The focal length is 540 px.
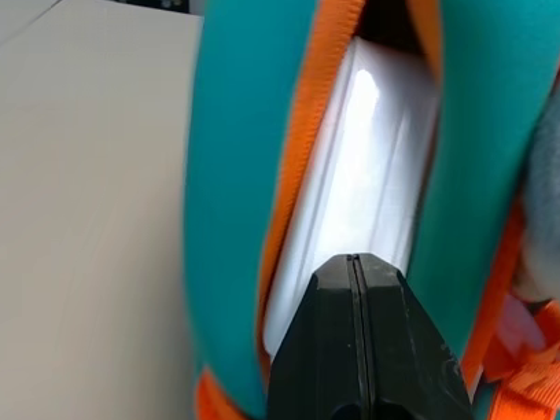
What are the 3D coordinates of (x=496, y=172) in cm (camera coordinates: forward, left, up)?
(11.9, -4.8, 0.8)

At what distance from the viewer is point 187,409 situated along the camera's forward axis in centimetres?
27.5

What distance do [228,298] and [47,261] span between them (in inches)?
9.38

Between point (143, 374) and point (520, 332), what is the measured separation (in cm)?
19.5

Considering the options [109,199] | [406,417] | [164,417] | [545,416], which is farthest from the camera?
[109,199]

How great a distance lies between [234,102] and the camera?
127mm

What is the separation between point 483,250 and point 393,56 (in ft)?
0.169

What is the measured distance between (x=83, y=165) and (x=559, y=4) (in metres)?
0.363

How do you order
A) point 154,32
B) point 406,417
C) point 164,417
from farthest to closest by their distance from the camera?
point 154,32, point 164,417, point 406,417

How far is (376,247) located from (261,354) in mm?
42

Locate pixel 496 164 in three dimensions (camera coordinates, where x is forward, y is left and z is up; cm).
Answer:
(11.8, -4.8, 1.0)

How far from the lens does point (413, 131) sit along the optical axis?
0.442ft

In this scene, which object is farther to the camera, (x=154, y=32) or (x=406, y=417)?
(x=154, y=32)

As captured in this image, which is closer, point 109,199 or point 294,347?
point 294,347

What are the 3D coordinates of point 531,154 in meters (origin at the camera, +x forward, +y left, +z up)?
(0.114, -0.054, 0.012)

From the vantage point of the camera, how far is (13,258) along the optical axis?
1.109 feet

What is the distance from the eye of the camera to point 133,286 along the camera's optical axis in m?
0.331

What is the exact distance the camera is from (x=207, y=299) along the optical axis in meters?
0.140

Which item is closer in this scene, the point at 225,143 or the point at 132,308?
the point at 225,143

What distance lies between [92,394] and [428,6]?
0.246 meters

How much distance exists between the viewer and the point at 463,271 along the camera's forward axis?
0.427ft

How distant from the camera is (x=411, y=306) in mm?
99

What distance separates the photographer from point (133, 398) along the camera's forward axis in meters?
0.277
